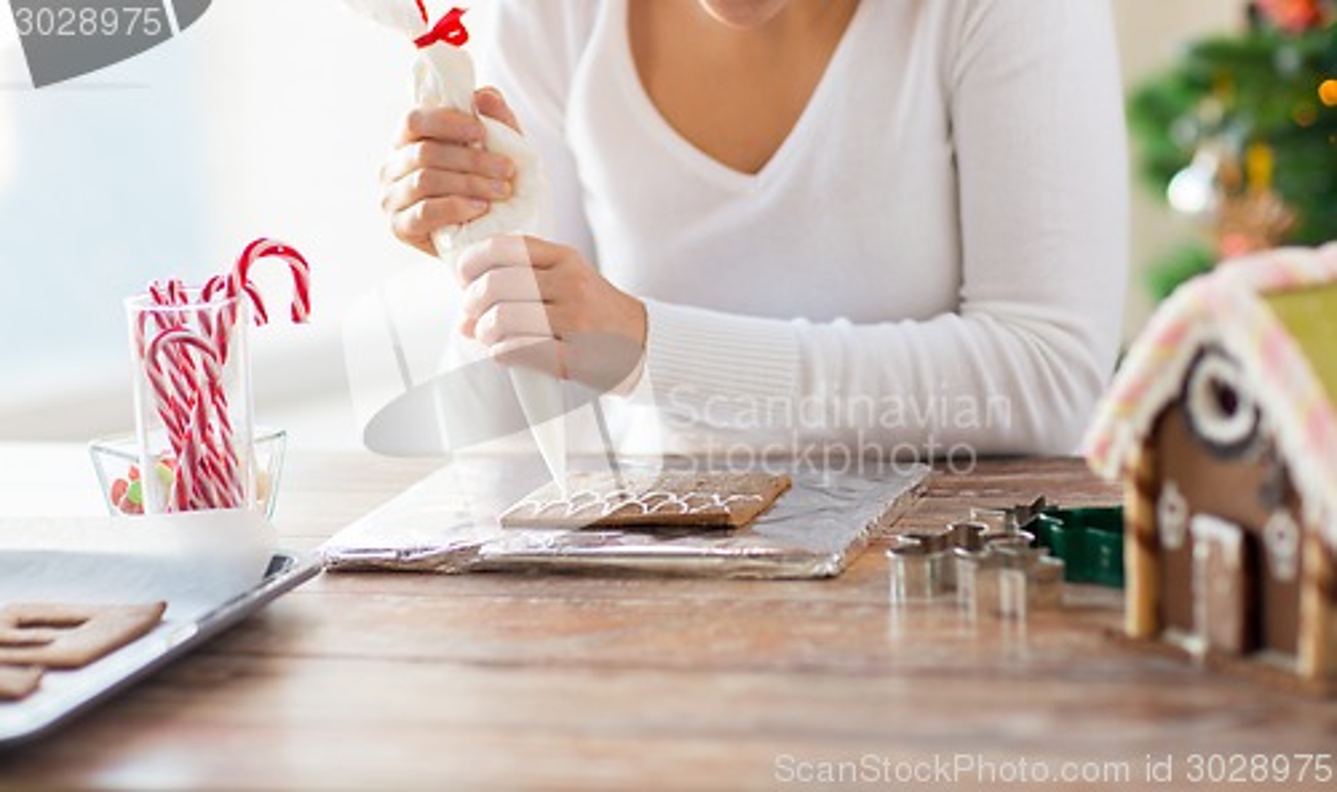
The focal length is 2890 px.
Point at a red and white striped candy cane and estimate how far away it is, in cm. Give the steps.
Pixel: (196, 421)
Edge pixels: (177, 327), (209, 504)
Size in pixels = √((209 - 177)² + (504 - 327)²) = 180 px
True size ≈ 10.3 cm
Distance = focal length × true size / size in pixels = 2890 × 10.3 / 180 = 165.4 cm
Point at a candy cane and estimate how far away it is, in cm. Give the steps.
Pixel: (201, 370)
Edge pixels: (177, 509), (252, 242)
Size in pixels = √((252 - 177)² + (509 - 242)²) = 277 px
True size ≈ 15.8 cm
Distance = focal length × true size / size in pixels = 2890 × 15.8 / 277 = 164.8 cm
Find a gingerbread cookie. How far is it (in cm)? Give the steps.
Pixel: (651, 501)
Edge pixels: (501, 517), (787, 488)
Size in pixels = √((787 - 501)² + (517 - 488)²) = 287 px
True size ≈ 17.1 cm
Distance = focal length × true size / size in pixels = 2890 × 17.1 / 287 = 172.2 cm
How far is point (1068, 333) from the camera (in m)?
2.074
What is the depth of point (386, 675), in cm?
145.8
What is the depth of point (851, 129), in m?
2.152
